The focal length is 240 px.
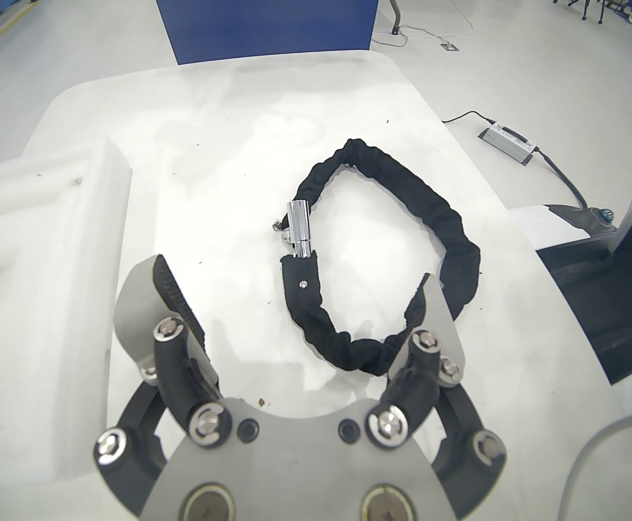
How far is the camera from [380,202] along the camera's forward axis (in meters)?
0.257

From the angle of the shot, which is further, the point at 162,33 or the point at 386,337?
the point at 162,33

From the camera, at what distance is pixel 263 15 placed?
392 millimetres

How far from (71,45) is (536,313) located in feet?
10.759

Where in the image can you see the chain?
(459, 247)

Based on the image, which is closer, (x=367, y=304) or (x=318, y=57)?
(x=367, y=304)

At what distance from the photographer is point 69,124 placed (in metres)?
0.325

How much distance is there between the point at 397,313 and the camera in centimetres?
20.1

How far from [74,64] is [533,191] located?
3.110 metres

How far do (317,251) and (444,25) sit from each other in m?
3.057

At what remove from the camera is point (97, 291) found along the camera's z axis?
18.3 centimetres

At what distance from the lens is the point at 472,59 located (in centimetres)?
167.9

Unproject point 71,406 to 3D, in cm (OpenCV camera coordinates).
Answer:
(-14.4, 8.9, 13.5)

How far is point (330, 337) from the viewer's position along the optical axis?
0.169 metres

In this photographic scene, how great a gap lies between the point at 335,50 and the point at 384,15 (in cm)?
249.9

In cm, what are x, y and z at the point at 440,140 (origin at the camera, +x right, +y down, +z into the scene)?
(18.5, -16.7, 30.9)

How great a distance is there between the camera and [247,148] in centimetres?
29.5

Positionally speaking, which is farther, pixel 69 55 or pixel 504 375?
pixel 69 55
